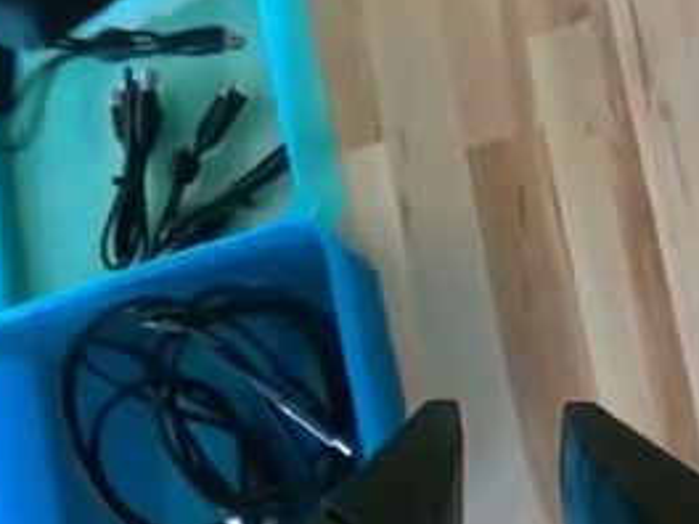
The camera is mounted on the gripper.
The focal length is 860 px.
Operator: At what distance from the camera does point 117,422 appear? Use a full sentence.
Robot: In this image, the depth of point 117,422 is roughly 54.0 centimeters.
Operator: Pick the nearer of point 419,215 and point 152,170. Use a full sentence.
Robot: Of point 152,170 and point 419,215, the one nearer the lens is point 419,215.
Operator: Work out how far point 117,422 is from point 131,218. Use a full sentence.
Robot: A string stretched from point 117,422 to point 131,218 would measure 12.6 centimeters.
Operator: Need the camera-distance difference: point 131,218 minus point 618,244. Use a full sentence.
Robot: The difference in camera distance, point 131,218 minus point 618,244, is 12.4 centimeters.
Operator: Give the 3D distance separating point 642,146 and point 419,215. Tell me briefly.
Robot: Straight-line distance, point 642,146 to point 419,215: 12.3 centimeters.
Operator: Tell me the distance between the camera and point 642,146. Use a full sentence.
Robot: From where the picture was taken, point 642,146 is about 42.0 centimeters away.
